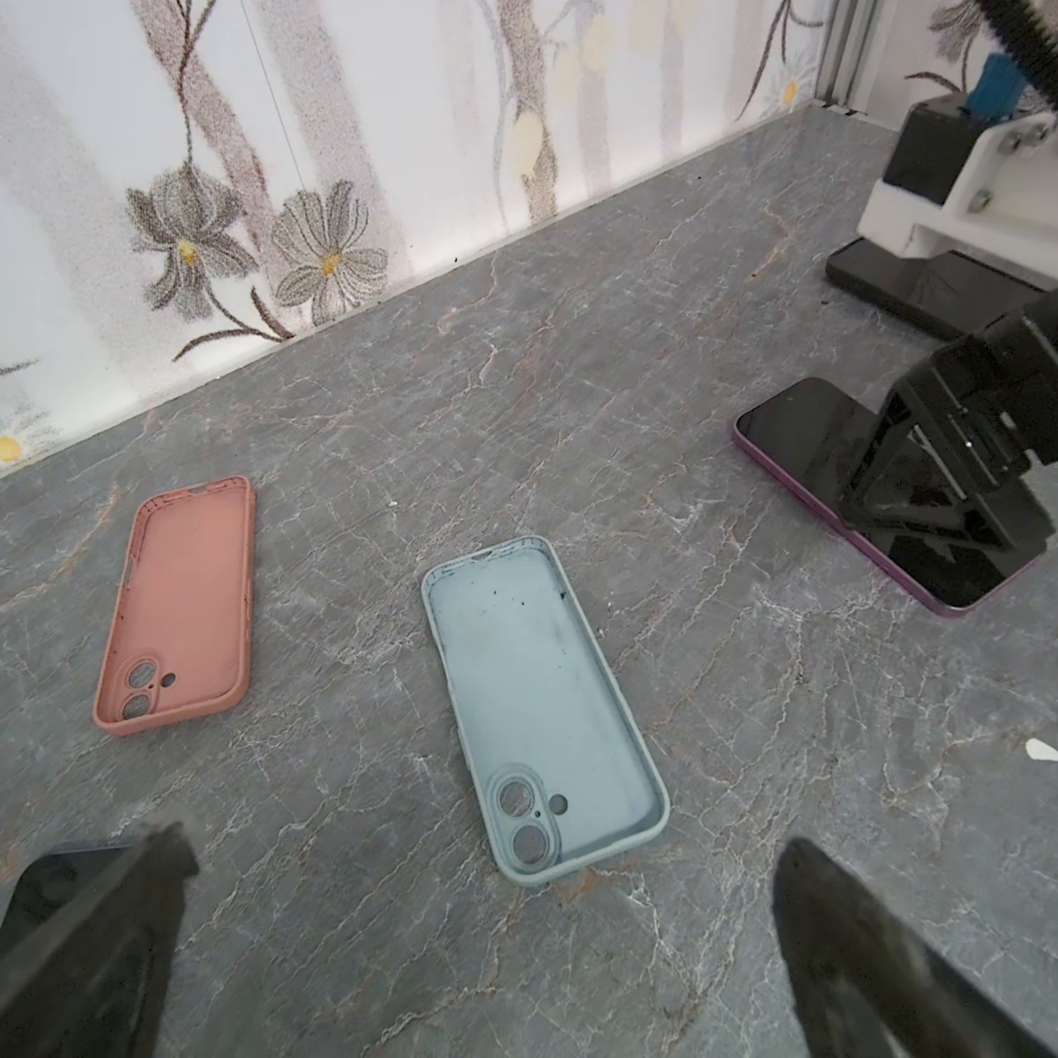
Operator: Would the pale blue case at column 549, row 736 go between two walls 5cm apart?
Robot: No.
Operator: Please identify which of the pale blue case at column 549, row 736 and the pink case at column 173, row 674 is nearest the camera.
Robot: The pale blue case.
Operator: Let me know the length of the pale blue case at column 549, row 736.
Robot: 15.1cm.
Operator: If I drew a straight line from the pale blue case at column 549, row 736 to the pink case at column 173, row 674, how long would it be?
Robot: 19.8cm.
